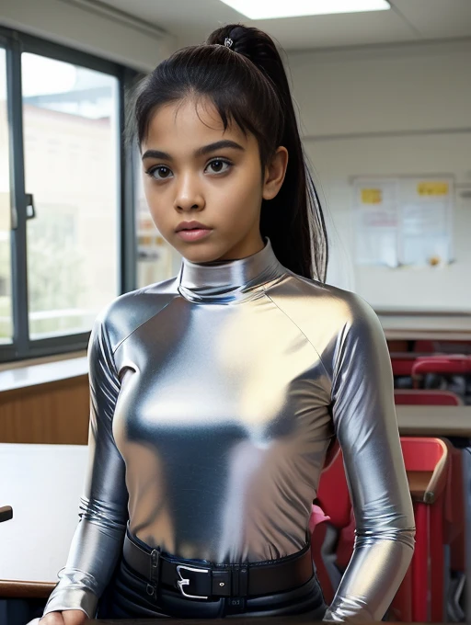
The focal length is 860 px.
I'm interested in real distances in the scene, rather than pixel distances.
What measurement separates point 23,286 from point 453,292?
3.21 meters

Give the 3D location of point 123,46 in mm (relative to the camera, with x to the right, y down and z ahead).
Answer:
(-670, -1597, 5141)

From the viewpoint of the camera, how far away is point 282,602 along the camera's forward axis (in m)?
0.99

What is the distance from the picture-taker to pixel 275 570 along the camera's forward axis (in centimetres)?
98

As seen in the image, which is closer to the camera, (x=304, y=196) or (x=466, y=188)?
(x=304, y=196)

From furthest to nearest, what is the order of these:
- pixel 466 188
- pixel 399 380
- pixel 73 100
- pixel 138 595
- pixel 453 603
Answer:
pixel 466 188
pixel 73 100
pixel 399 380
pixel 453 603
pixel 138 595

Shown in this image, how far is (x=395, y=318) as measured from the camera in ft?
20.7

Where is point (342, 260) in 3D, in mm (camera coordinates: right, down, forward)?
(778, -377, 6223)

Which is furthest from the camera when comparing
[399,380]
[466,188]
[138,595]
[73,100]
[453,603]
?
[466,188]

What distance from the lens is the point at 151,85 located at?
3.38ft

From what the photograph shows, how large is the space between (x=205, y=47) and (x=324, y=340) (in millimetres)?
384

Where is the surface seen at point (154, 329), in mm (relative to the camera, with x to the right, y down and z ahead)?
(-101, 21, 1062)

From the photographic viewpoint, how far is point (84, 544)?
105 cm

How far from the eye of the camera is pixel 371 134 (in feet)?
20.5

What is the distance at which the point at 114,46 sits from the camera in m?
5.05

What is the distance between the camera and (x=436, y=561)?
7.16 feet

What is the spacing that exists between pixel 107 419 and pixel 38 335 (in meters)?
3.71

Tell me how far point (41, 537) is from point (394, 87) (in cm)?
528

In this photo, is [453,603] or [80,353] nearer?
[453,603]

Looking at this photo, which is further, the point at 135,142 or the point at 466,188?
the point at 466,188

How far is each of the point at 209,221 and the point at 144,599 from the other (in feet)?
1.48

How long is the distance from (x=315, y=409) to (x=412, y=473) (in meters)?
1.29

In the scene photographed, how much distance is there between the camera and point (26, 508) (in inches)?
67.1
